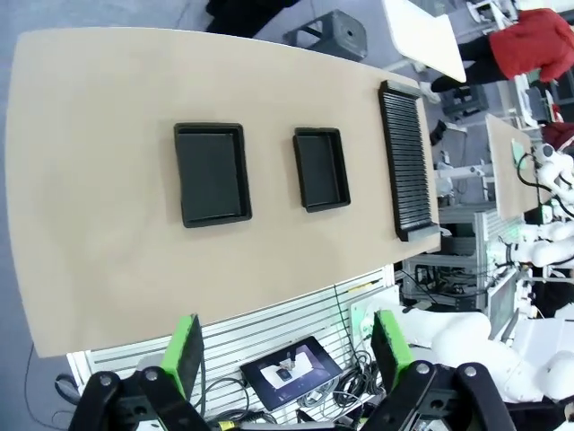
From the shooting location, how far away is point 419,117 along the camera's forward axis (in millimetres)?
1010

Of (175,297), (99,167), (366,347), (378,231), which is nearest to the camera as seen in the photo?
(99,167)

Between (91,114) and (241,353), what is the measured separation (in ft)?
2.161

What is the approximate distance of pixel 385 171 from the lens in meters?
0.901

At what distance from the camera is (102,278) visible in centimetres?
49.0

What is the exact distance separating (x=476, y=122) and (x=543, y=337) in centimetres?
241.2

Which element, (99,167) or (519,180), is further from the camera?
(519,180)

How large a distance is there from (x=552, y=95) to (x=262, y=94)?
228.47 inches

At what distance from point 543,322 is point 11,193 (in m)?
2.595

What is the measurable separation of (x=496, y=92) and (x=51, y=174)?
5075 mm

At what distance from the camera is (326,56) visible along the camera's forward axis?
2.581 feet

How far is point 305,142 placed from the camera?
0.739 m

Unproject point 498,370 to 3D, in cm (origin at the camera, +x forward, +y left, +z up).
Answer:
(63.3, -53.6, -38.4)

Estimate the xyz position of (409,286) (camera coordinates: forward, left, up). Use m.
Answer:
(2.183, -0.878, -0.485)

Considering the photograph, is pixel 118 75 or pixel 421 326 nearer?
pixel 118 75

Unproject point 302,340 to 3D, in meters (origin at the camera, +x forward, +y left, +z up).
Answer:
(0.889, -0.044, -0.350)

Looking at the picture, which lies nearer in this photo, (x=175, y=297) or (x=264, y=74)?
(x=175, y=297)

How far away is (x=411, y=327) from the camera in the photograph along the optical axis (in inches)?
35.00

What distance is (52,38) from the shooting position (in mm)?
414

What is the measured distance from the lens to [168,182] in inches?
22.07

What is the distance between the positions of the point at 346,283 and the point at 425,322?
10.88 inches

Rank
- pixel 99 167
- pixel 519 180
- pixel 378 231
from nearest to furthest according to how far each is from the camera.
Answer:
pixel 99 167, pixel 378 231, pixel 519 180

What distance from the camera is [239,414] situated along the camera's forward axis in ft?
2.510
